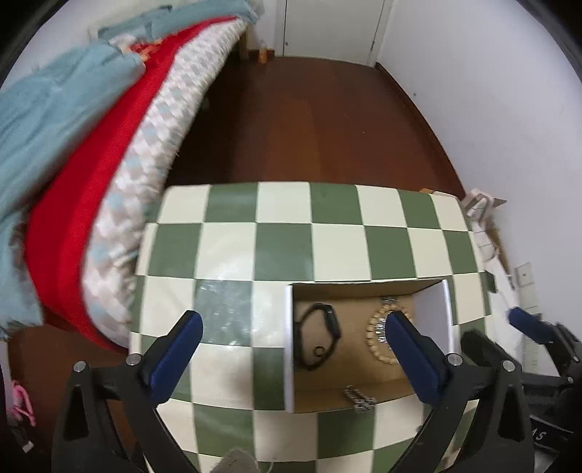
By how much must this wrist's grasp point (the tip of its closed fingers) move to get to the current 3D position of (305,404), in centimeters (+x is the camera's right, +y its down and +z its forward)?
(1.2, 11.6, 4.5)

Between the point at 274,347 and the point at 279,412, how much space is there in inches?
3.26

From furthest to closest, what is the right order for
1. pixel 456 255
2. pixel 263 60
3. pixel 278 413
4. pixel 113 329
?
pixel 263 60 → pixel 456 255 → pixel 113 329 → pixel 278 413

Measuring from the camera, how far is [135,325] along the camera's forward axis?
23.1 centimetres

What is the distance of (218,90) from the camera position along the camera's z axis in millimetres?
1160

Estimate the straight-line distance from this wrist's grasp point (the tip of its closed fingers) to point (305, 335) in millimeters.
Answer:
135

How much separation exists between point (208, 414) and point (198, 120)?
4.229 ft

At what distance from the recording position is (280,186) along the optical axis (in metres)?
0.327

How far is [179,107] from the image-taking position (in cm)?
42.2

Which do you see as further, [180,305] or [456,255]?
[456,255]

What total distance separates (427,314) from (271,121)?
1.127 metres

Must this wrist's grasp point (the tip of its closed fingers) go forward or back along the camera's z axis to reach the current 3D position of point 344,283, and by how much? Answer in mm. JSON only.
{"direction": "forward", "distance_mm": 73}

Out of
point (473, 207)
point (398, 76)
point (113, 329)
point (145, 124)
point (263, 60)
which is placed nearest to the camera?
point (113, 329)

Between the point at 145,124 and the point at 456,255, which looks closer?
the point at 456,255

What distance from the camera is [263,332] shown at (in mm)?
247

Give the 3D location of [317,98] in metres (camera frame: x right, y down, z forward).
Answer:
(0.150, -0.924, 1.164)

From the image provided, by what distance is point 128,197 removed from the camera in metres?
0.300

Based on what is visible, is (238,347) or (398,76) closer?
(238,347)

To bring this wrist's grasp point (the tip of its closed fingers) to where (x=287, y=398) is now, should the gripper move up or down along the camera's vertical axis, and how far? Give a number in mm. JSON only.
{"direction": "down", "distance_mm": 95}

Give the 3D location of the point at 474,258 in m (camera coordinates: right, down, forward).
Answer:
(0.329, 0.021, 0.306)

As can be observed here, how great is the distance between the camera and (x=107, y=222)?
0.263 m

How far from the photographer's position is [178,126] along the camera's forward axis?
0.410 m

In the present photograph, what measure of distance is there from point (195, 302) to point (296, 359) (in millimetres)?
140

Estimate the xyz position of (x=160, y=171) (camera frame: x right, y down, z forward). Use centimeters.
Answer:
(-25.9, -14.7, 36.4)

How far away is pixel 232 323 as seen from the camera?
24.8 cm

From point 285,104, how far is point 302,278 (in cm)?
120.7

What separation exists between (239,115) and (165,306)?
112.8 centimetres
